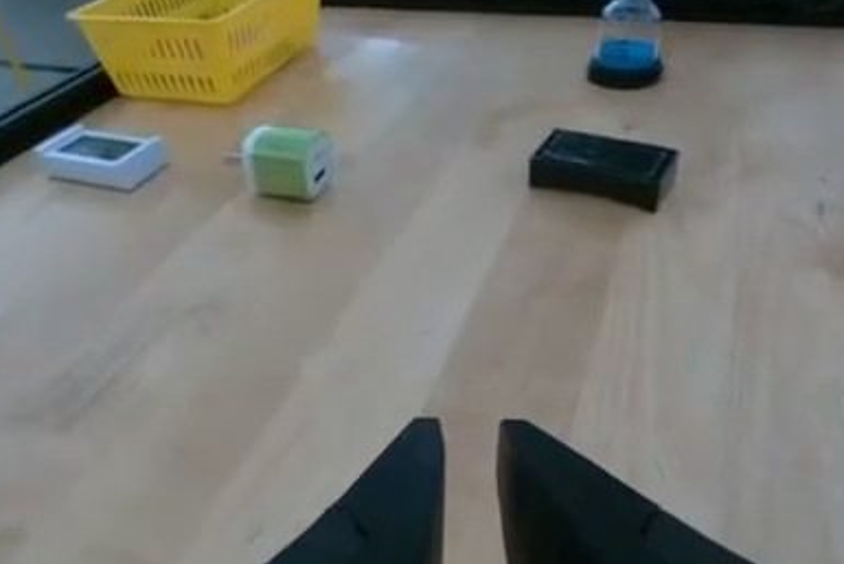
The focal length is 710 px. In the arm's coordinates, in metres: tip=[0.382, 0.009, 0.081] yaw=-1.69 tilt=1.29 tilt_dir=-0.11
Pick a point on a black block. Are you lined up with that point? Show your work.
Black block: pixel (603, 170)
Going straight down, the gripper lands: below the image
Error right in the image ~ 0.078 m
Error up in the image ~ 0.221 m
Image right, in the arm's axes = (cos(yaw), sin(yaw)) = (cos(-1.69), sin(-1.69)) = (-0.119, -0.993)
Image up, in the arm's axes = (-sin(yaw), cos(yaw)) = (0.993, -0.119)
Move = error right * image right + error up * image up = 0.078 * (-0.119, -0.993) + 0.221 * (0.993, -0.119) = (0.210, -0.104) m
New position = tip + move = (0.382, 0.009) + (0.210, -0.104) = (0.592, -0.095) m
Distance to move = sqrt(0.210**2 + (-0.104)**2) = 0.234 m
Lined up (within 0.02 m)? 0.234 >= 0.02, so no
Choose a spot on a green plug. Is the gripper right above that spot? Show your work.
Green plug: pixel (281, 163)
Going straight down, the gripper lands: below the image
Error right in the image ~ -0.070 m
Error up in the image ~ 0.236 m
Image right, in the arm's axes = (cos(yaw), sin(yaw)) = (cos(-1.69), sin(-1.69)) = (-0.119, -0.993)
Image up, in the arm's axes = (-sin(yaw), cos(yaw)) = (0.993, -0.119)
Move = error right * image right + error up * image up = -0.070 * (-0.119, -0.993) + 0.236 * (0.993, -0.119) = (0.243, 0.041) m
New position = tip + move = (0.382, 0.009) + (0.243, 0.041) = (0.625, 0.050) m
Distance to move = sqrt(0.243**2 + 0.041**2) = 0.246 m
Lined up (within 0.02 m)? 0.246 >= 0.02, so no
